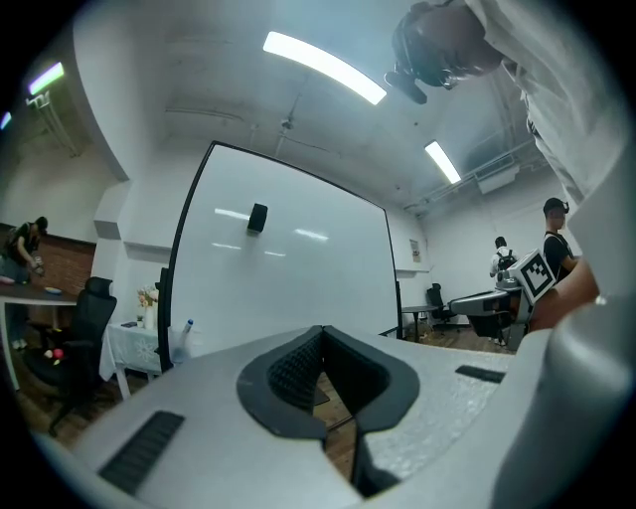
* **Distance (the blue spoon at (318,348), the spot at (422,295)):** not in this picture
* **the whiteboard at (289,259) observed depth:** 58.4 cm
